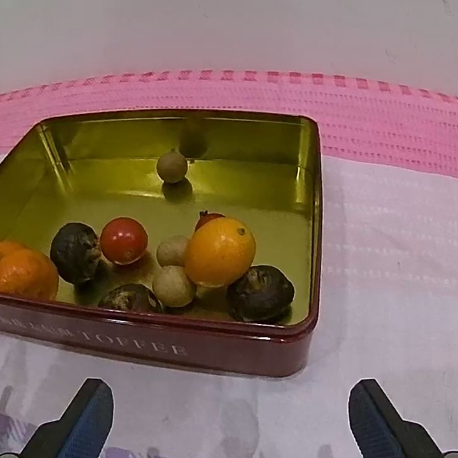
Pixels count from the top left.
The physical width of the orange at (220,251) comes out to 4 cm.
